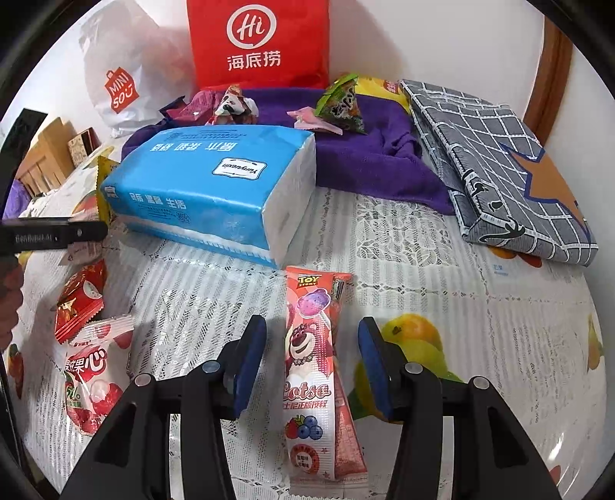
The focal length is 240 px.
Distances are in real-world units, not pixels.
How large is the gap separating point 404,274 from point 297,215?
8.0 centimetres

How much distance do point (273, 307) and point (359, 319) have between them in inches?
1.90

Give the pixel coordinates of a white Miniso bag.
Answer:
(118, 84)

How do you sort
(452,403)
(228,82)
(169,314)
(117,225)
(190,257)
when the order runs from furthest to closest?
(228,82), (117,225), (190,257), (169,314), (452,403)

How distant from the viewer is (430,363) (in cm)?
11.1

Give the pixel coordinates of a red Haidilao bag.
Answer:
(259,42)

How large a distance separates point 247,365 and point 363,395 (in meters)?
0.060

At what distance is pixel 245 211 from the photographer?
104 millimetres

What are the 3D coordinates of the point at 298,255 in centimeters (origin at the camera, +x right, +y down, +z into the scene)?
(-0.9, -0.4, 15.3)

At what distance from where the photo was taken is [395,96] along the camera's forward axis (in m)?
0.297

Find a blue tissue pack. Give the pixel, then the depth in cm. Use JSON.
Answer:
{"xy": [215, 189], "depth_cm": 10.7}

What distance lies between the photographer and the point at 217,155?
0.120 metres

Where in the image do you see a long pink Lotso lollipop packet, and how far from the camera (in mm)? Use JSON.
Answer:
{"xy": [313, 369], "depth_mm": 89}

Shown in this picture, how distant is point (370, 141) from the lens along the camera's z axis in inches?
9.27

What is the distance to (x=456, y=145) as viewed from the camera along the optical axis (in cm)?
16.8

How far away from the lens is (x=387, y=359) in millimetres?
80

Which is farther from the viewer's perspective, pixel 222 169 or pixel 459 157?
pixel 459 157

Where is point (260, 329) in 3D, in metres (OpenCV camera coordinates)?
(-0.024, 0.032, 0.107)

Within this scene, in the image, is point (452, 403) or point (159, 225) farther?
point (159, 225)

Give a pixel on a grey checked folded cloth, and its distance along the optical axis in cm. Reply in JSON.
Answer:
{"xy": [496, 162], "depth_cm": 21.0}

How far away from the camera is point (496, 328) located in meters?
0.119

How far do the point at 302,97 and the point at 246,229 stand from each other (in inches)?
11.69
